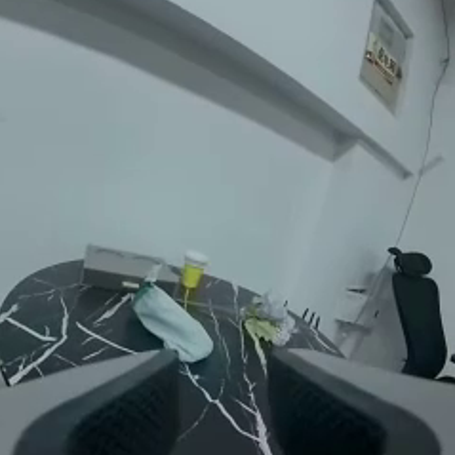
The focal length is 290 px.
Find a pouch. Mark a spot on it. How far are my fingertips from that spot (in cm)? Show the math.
Where the fingertips would meet: at (236, 344), depth ≈ 11.0 cm
Pouch: at (174, 320), depth ≈ 50.4 cm
Ahead = object depth − fingertip depth = 50.4 − 11.0 = 39.4 cm
Right of the fingertips ≈ -8.7 cm
Down from the fingertips ≈ 14.6 cm
Distance = √(ahead² + right² + down²) = √(39.4² + (-8.7)² + 14.6²) = 42.9 cm
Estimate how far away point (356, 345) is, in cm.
180.2
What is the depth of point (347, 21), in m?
1.021
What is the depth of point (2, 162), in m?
0.673
